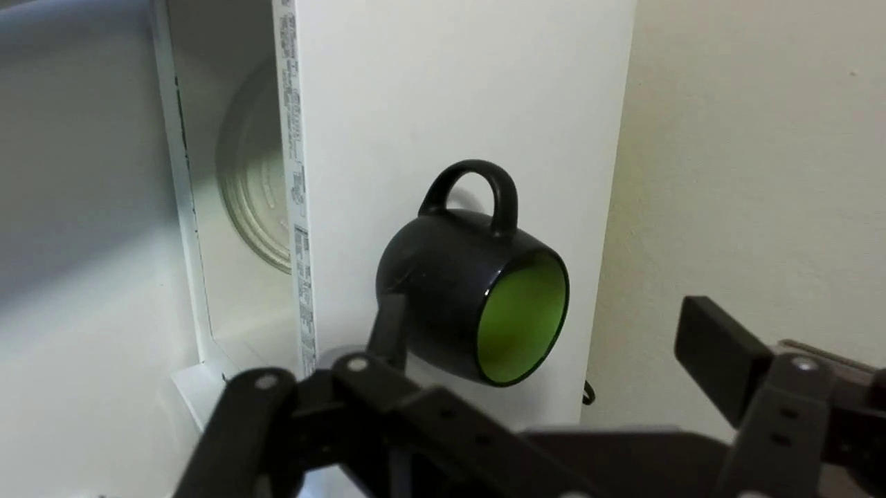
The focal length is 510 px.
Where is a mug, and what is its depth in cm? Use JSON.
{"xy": [481, 279], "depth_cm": 28.6}
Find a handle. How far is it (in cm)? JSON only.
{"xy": [502, 225], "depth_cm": 31.0}
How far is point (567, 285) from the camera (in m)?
0.330
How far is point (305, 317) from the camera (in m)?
0.346
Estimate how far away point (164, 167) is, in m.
0.536
